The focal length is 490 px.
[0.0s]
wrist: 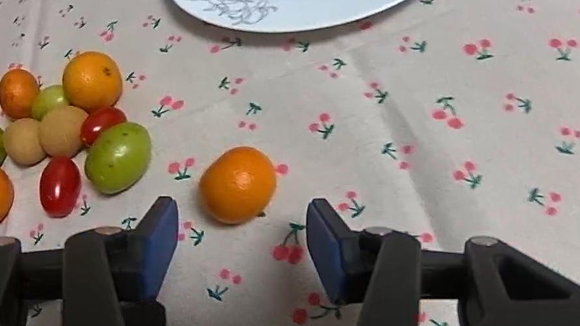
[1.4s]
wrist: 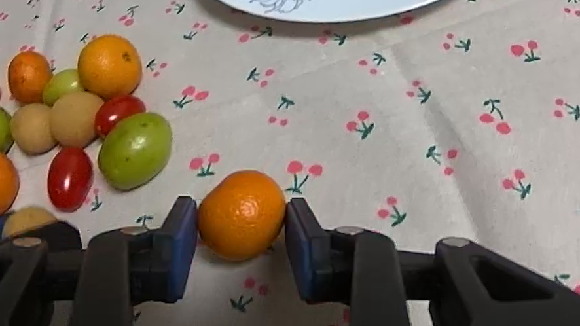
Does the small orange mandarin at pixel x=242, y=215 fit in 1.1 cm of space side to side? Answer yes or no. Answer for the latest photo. No.
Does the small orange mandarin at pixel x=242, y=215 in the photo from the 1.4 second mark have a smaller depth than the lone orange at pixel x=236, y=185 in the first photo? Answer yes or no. Yes.
